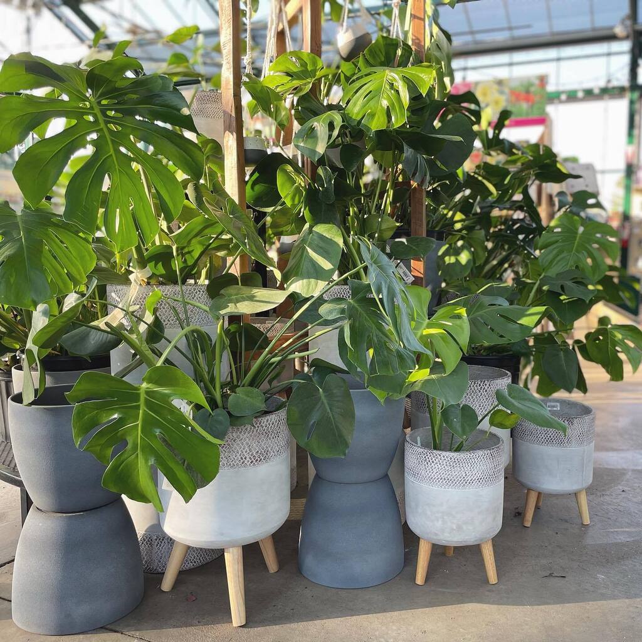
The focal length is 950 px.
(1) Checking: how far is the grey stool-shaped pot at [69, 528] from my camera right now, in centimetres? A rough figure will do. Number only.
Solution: 234
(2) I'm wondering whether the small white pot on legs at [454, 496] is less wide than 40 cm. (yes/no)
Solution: Yes.
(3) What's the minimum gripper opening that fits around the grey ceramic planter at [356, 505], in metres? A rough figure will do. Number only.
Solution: 0.25
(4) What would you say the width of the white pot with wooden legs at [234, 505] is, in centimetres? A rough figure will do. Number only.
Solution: 31
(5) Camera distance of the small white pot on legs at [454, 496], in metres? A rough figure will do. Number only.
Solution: 2.47
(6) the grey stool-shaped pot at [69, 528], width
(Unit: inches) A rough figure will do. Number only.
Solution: 11
